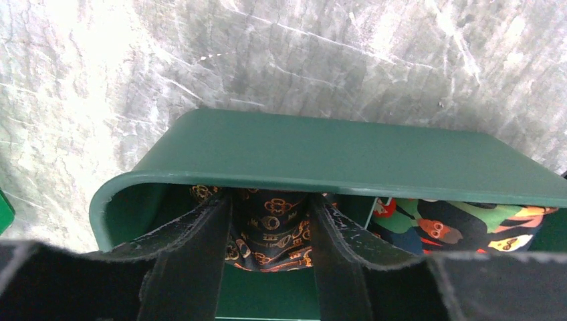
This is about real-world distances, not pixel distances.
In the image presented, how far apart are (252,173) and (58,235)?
0.726 feet

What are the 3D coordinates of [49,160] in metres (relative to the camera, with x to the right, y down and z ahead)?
(-0.158, -0.001, 0.194)

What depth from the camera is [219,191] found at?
13.4 cm

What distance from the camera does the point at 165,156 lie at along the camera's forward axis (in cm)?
11.1

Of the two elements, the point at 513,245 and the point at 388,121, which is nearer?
the point at 513,245

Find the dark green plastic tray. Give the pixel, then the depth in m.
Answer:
[348, 157], 0.128 m

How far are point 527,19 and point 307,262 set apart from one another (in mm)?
177

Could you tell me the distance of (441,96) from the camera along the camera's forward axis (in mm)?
178

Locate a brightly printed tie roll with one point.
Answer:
(455, 223)

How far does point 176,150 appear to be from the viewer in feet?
0.39

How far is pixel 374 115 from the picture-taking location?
184 millimetres

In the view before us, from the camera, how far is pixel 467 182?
116mm

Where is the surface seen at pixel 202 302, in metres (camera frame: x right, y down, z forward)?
(-0.027, 0.048, 0.097)

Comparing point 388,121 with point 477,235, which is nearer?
point 477,235

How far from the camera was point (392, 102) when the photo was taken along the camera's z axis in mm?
179

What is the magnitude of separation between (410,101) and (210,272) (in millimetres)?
151

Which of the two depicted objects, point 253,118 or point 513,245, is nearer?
point 513,245

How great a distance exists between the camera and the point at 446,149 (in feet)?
0.49

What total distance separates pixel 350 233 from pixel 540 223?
0.322 ft
